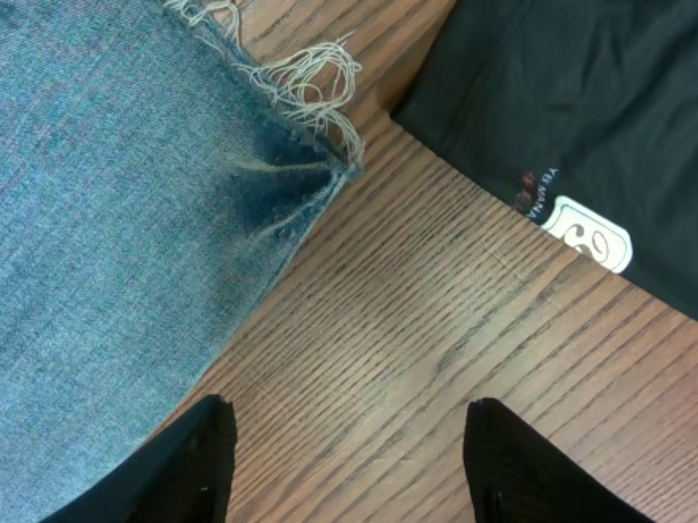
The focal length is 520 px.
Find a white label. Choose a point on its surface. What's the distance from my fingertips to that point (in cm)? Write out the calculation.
Where the fingertips would meet: at (347, 424), depth ≈ 9.5 cm
White label: at (576, 224), depth ≈ 17.7 cm
Forward = object depth − fingertip depth = 17.7 − 9.5 = 8.2 cm
Right of the fingertips ≈ 7.9 cm
Down from the fingertips ≈ -3.9 cm
Total distance = √(forward² + right² + down²) = √(8.2² + 7.9² + (-3.9)²) = 12.0 cm
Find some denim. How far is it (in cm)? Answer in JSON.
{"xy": [91, 189], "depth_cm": 15.9}
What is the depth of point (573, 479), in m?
0.063
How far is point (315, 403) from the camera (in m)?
0.192
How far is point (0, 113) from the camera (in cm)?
14.9
